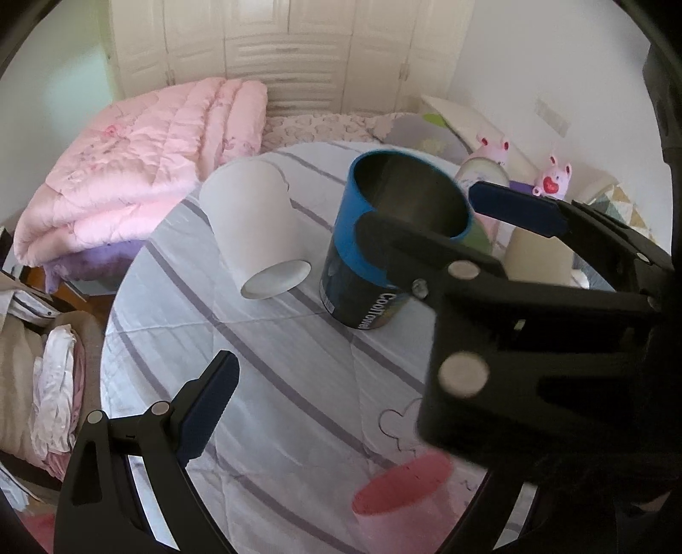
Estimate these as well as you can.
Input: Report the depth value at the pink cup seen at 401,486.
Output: Approx. 13 cm.
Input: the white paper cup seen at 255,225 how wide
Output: Approx. 6 cm.
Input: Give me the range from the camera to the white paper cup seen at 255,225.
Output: Approx. 16 cm.
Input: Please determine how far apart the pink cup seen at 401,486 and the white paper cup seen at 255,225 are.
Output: Approx. 19 cm.
